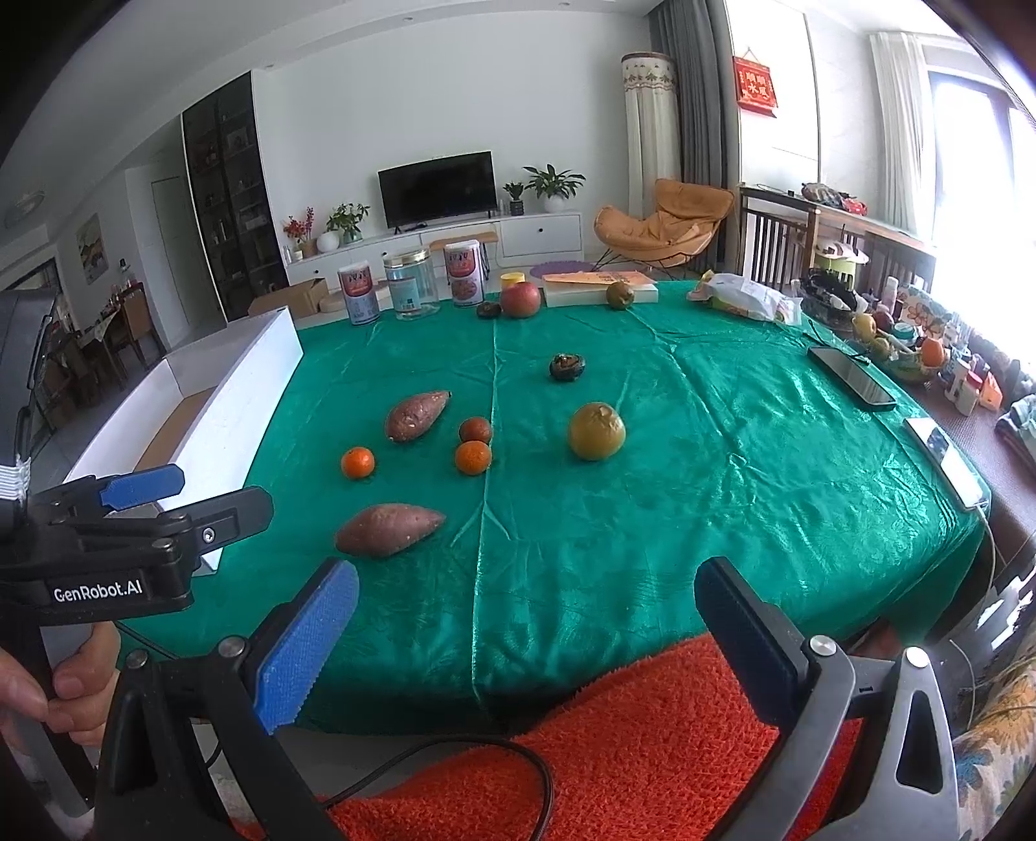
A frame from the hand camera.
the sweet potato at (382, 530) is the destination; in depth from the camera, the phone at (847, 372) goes closer
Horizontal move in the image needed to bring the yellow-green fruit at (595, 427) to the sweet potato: left.
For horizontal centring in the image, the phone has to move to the left.
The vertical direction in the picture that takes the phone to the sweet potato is down.
